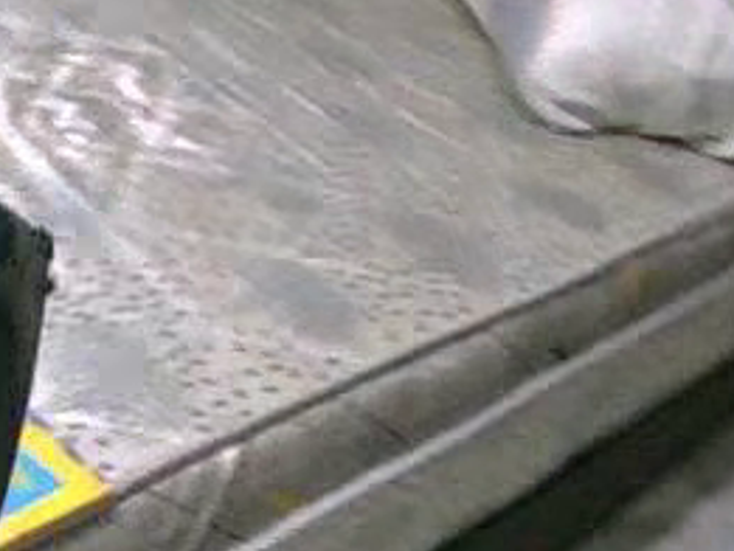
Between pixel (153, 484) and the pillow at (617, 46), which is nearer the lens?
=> Pixel (153, 484).
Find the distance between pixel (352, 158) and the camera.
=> About 92.1cm.
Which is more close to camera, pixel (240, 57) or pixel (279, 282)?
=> Pixel (279, 282).
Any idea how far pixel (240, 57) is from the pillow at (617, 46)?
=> About 33.7cm.
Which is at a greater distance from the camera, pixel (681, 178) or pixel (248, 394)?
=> Pixel (681, 178).
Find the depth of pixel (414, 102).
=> About 103.6cm.
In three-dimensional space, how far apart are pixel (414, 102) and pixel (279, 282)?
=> About 33.4cm.
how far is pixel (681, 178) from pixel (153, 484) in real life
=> About 62.5cm.
